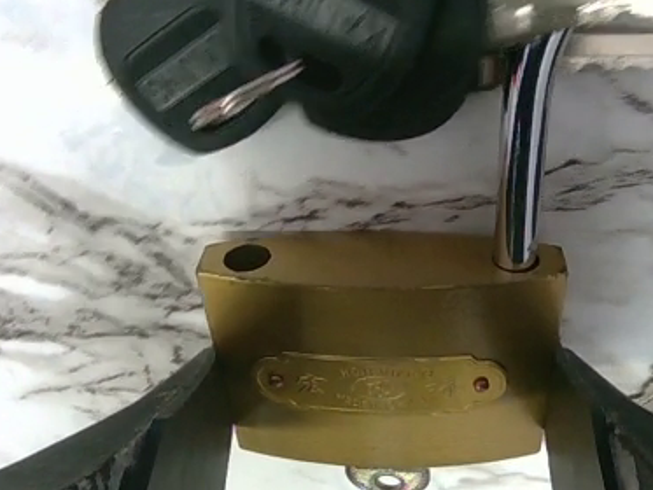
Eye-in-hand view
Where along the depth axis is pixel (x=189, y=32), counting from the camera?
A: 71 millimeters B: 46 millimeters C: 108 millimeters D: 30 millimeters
C
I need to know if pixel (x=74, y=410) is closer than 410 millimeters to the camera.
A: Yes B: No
A
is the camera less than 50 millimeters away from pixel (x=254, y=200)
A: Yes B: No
B
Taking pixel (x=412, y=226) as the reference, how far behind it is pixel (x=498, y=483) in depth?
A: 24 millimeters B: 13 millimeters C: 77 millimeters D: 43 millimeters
D
